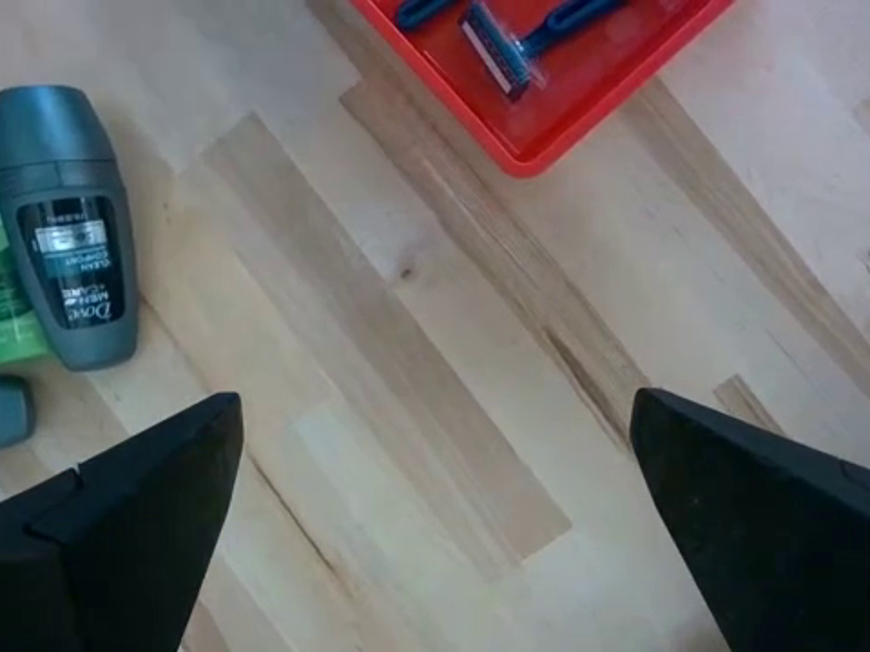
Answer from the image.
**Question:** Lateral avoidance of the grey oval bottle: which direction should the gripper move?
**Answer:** right

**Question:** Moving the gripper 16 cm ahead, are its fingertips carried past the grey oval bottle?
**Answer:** yep

